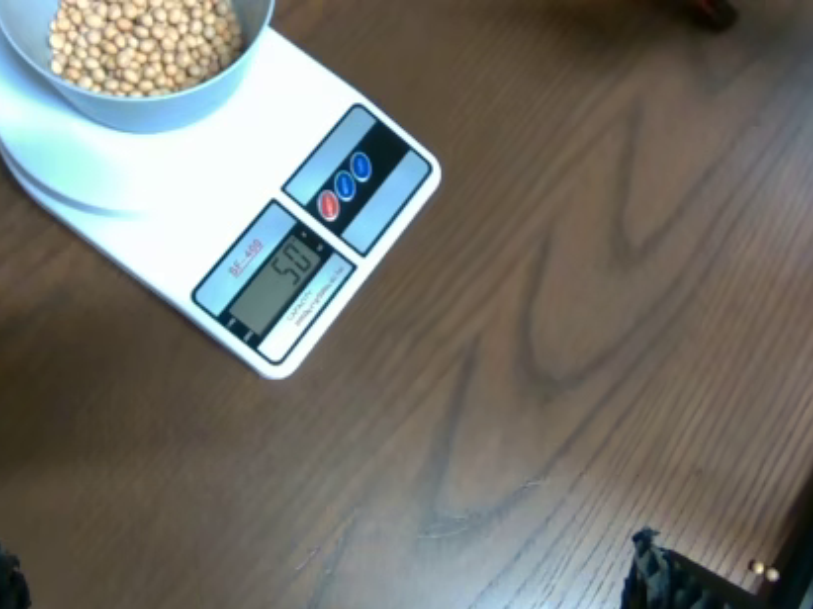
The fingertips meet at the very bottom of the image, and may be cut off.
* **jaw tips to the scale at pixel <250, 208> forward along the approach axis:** 0.25 metres
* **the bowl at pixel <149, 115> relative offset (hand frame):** left 0.08 metres, up 0.04 metres, forward 0.23 metres
